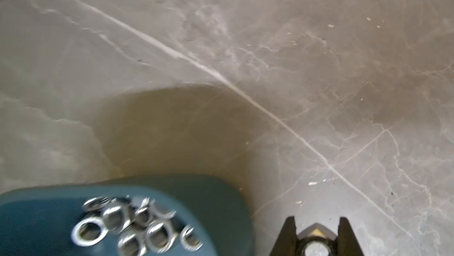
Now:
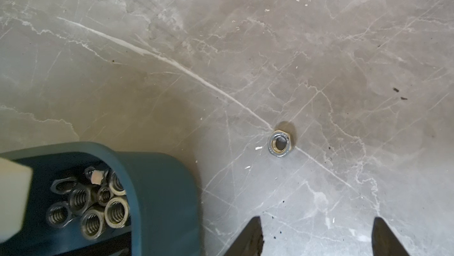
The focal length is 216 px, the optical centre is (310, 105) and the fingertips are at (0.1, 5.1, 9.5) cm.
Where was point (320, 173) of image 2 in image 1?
[380, 219]
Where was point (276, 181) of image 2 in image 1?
[330, 221]
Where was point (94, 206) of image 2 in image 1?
[133, 226]
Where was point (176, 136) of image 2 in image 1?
[217, 159]
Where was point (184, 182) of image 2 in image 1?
[237, 213]
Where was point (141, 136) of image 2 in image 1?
[177, 153]
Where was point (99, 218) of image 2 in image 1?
[139, 240]
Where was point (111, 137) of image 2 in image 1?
[141, 150]
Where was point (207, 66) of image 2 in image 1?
[255, 83]
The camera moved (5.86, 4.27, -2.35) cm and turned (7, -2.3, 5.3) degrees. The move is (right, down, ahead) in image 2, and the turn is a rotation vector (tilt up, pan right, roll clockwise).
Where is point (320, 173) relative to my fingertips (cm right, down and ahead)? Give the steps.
Match in image 1: (380, 219)
Lens distortion: small
Without the rotation = (380, 219) rotated by (-7, 2.3, -5.3) degrees = (408, 249)
Parallax in x = 408 - 320 = 88 px
Pixels from centre = 408 - 310 = 98 px
Depth = (focal length * move right - pixels from centre * move ahead) / parallax = (216 * 5.86 - 98 * (-2.35)) / 88 = (1265.76 - (-230.3)) / 88 = 1496.06 / 88 = 17.0 cm
Right of the camera ~ 0.8 cm
Down from the camera ~ 5.0 cm
From the fingertips = (right, down, depth) - fingertips = (0.8, 5.0, 17.0) - (0.1, 5.1, 9.5) = (0.7, -0.1, 7.5) cm
Would the fingertips close on that exact spot? no
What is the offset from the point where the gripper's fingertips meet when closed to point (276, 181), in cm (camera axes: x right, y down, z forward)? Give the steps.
Match in image 1: (330, 221)
Lens distortion: small
Without the rotation = (330, 221) rotated by (-7, 2.3, -5.3) degrees = (354, 255)
Parallax in x = 354 - 276 = 78 px
Pixels from centre = 354 - 310 = 44 px
Depth = (focal length * move right - pixels from centre * move ahead) / parallax = (216 * 5.86 - 44 * (-2.35)) / 78 = (1265.76 - (-103.4)) / 78 = 1369.16 / 78 = 17.6 cm
Right of the camera ~ -2.8 cm
Down from the camera ~ 5.8 cm
From the fingertips = (right, down, depth) - fingertips = (-2.8, 5.8, 17.6) - (0.1, 5.1, 9.5) = (-2.9, 0.7, 8.1) cm
Would the fingertips close on that exact spot? no
